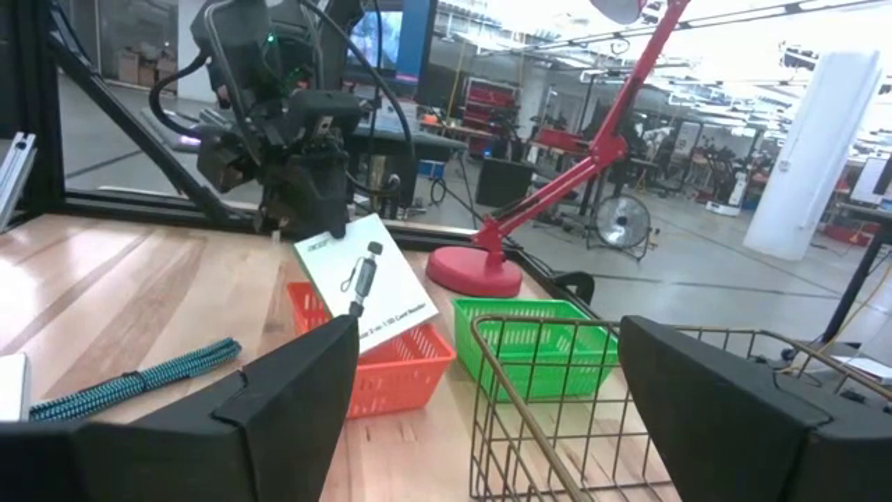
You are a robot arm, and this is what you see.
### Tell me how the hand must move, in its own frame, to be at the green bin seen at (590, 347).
138 mm right; 203 mm down; 315 mm forward

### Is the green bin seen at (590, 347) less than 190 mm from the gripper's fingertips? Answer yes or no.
No

